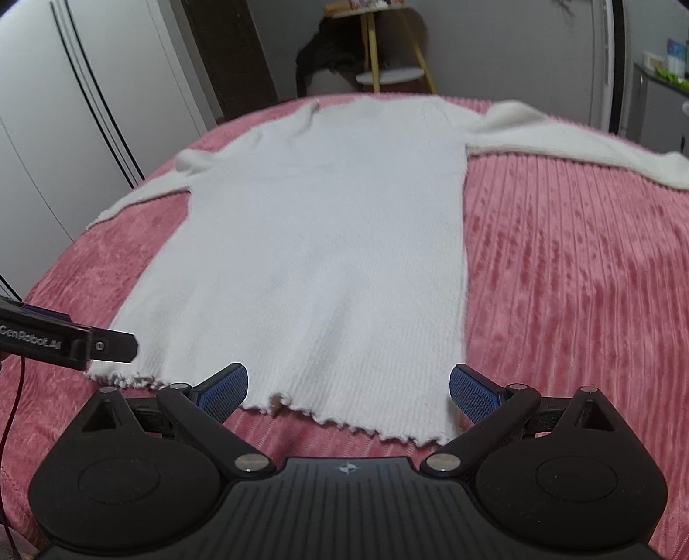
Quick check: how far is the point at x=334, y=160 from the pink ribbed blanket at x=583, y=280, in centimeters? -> 32.9 cm.
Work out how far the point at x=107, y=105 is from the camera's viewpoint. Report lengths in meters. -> 0.943 m.
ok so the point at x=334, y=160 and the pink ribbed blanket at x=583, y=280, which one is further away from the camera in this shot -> The point at x=334, y=160.
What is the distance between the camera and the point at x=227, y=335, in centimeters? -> 25.4 cm.
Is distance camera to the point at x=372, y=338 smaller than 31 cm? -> Yes.
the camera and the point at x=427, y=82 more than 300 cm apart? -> No.
